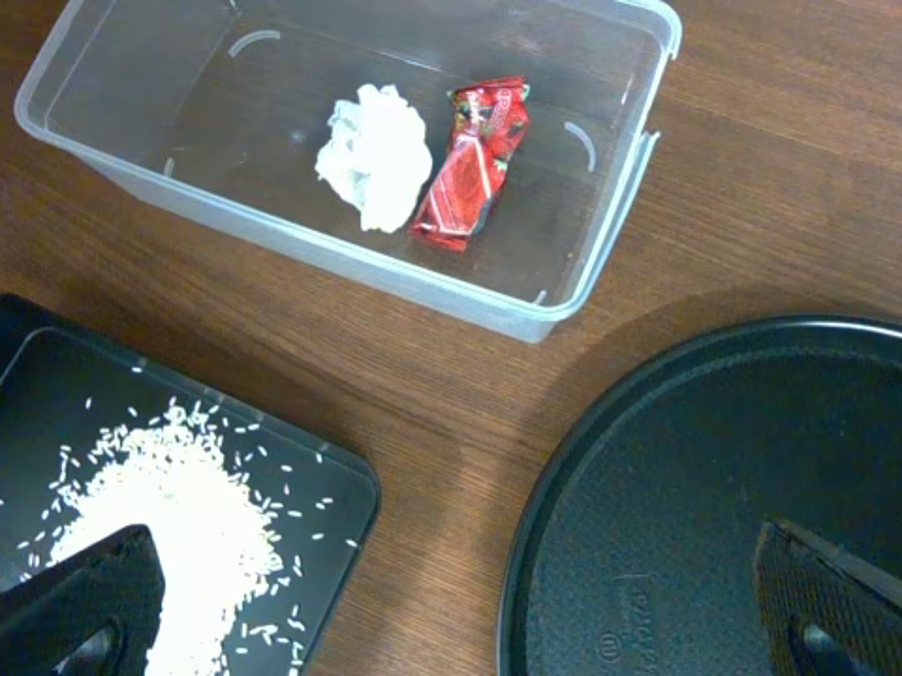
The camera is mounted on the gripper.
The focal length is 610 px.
Please check if the fingers are aligned to the red wrapper within 0.6 inches. True or false?
Answer: false
Is the shallow black tray at 842,425 sitting left or right of the fingertips? Reply in plain English.
Answer: Right for the shallow black tray at 842,425.
The tissue is on the left or the right of the end effector? Reply in plain English.
Answer: The answer is left.
What's the along-axis gap between the gripper tips and the shallow black tray at 842,425? Roughly is fine. Reply in plain English.
Answer: Looks like 9 inches.
How far away does the red wrapper sit from the point where this was shot? Roughly is fine. Reply in plain English.
Answer: It's about 15 inches away.
